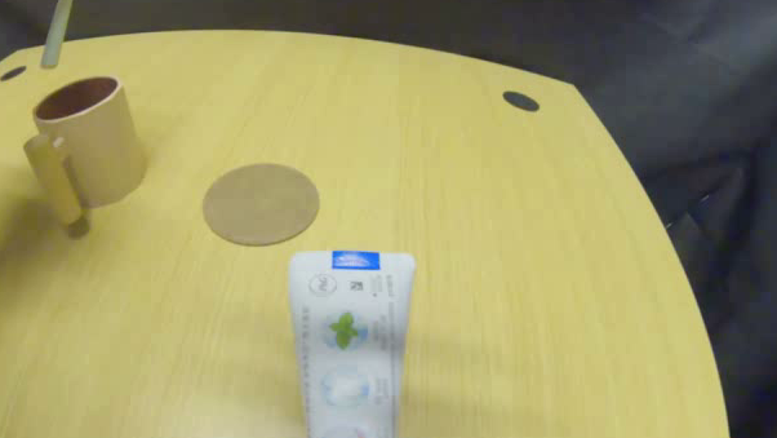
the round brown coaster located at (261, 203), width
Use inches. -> ~3.8 in
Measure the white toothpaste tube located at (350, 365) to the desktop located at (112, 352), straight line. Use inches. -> ~7.7 in
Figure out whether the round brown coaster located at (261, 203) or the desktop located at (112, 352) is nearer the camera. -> the desktop
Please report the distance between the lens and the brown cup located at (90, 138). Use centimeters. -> ~24.7 cm
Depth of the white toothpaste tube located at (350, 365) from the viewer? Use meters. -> ~0.119 m
